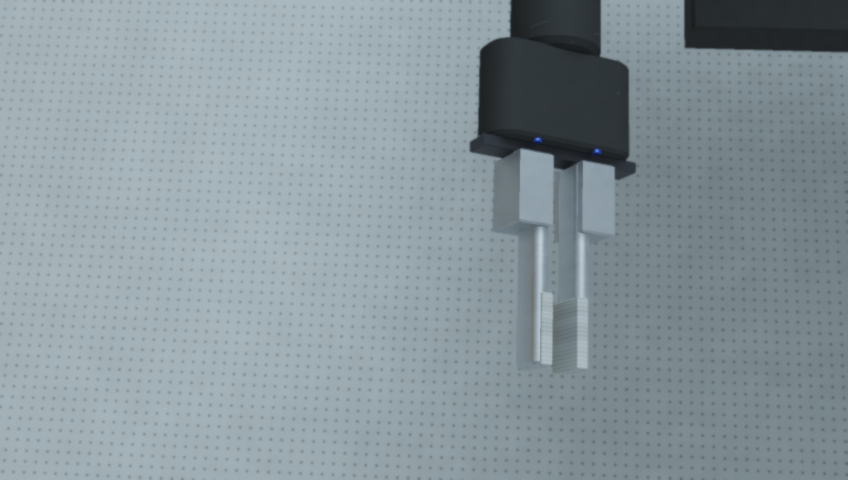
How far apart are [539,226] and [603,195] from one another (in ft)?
0.13

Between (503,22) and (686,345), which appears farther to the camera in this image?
(503,22)

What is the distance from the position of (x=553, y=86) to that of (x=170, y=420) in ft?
2.64

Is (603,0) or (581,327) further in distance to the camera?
(603,0)

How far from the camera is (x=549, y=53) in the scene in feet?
2.05

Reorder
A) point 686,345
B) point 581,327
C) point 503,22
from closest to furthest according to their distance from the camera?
point 581,327 → point 686,345 → point 503,22

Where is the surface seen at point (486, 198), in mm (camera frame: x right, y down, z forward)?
(67, -44, 1359)

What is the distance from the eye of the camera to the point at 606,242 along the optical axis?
4.402 feet

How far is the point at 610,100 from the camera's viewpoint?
2.088ft

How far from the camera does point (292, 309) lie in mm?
1337

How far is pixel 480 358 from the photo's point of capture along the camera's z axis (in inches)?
51.78

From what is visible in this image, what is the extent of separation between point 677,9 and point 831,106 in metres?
0.20

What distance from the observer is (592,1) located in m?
0.64

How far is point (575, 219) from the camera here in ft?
2.04

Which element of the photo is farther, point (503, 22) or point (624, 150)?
point (503, 22)

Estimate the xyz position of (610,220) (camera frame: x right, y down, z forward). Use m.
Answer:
(0.091, -0.010, 0.624)

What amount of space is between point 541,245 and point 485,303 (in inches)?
28.57

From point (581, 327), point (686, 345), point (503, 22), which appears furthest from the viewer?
point (503, 22)

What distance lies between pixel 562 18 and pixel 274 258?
30.33 inches

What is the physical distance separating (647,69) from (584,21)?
781mm

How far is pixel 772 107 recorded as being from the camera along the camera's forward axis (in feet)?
4.50

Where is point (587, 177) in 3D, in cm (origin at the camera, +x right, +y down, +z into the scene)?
(8.0, -3.1, 62.4)

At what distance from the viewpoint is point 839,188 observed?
1347 mm
